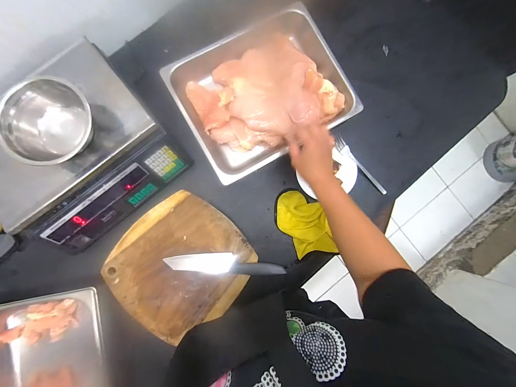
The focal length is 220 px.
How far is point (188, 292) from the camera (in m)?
0.51
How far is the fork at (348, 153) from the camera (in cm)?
55.6
